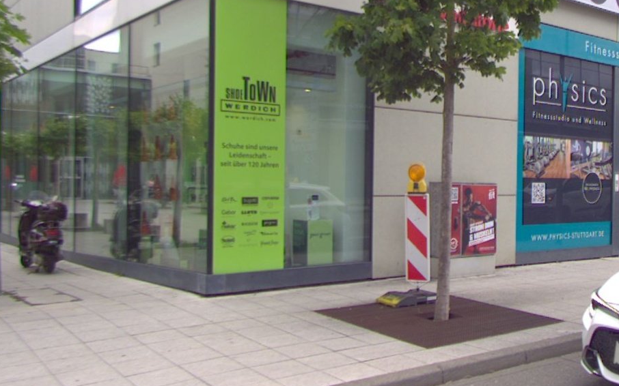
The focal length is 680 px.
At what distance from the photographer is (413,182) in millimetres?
10029

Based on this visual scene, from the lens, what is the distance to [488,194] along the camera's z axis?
33.6 ft

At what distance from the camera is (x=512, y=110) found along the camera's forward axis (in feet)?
36.2

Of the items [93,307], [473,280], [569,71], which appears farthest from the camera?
[569,71]

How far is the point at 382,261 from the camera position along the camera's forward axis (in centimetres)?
976

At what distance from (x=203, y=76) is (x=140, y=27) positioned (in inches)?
111

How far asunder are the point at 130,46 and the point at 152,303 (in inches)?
176

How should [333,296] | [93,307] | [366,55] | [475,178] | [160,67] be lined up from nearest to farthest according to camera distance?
[366,55]
[93,307]
[333,296]
[475,178]
[160,67]

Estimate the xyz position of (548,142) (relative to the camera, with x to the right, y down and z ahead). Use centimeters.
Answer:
(426, -88, 1158)

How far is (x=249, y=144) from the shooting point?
8.65 meters

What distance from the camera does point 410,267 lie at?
26.8ft

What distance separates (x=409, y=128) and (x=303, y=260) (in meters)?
2.42

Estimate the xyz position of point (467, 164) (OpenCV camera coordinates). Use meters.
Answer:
(2.51, -0.45, 10.56)

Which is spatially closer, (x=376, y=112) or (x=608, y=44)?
(x=376, y=112)

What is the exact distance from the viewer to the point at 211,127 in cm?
839

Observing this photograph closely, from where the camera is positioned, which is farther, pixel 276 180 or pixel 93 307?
pixel 276 180

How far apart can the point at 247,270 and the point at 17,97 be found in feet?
151

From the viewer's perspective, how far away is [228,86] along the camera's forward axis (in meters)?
8.54

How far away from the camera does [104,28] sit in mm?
11774

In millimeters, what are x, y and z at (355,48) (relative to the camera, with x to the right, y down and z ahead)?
(484, -1447, 7056)

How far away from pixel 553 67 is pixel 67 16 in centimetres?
913

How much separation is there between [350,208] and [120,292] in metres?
3.16

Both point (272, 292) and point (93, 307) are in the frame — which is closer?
point (93, 307)
